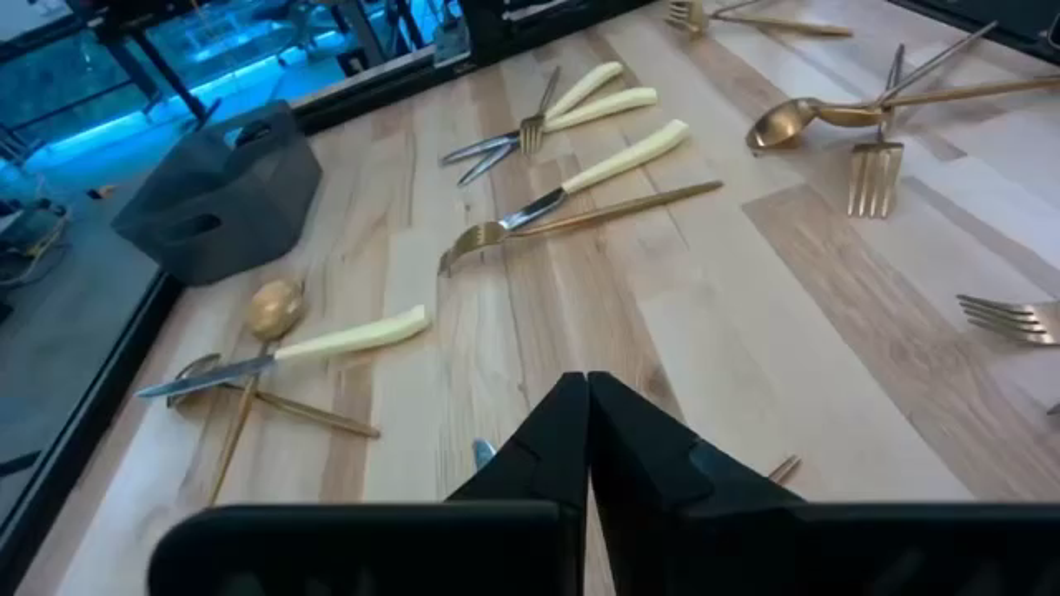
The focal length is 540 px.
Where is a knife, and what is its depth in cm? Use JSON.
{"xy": [391, 330], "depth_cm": 36.4}
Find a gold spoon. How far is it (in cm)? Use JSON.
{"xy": [785, 121], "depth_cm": 38.0}
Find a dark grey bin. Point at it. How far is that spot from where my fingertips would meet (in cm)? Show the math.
Where the fingertips would meet: at (584, 396), depth ≈ 11.0 cm
Dark grey bin: at (211, 217), depth ≈ 49.0 cm
Forward = object depth - fingertip depth = 49.0 - 11.0 = 38.0 cm
Right of the fingertips ≈ -30.8 cm
Down from the fingertips ≈ -9.8 cm
Total distance = √(forward² + right² + down²) = √(38.0² + (-30.8)² + (-9.8)²) = 49.9 cm
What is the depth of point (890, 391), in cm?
23.9
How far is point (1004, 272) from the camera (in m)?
0.263
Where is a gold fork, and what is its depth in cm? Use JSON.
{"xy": [532, 126], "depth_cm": 51.5}
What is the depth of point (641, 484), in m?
0.068
